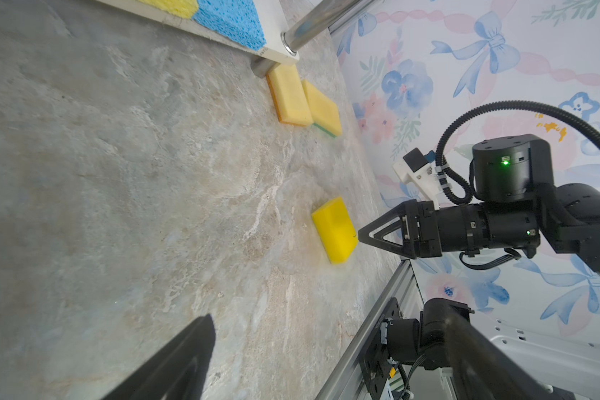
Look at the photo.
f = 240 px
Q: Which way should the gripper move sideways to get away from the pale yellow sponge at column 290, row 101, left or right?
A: Right
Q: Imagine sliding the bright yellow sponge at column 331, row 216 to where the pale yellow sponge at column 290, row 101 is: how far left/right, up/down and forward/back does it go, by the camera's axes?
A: 6.5 centimetres left, 17.2 centimetres up, 0.3 centimetres forward
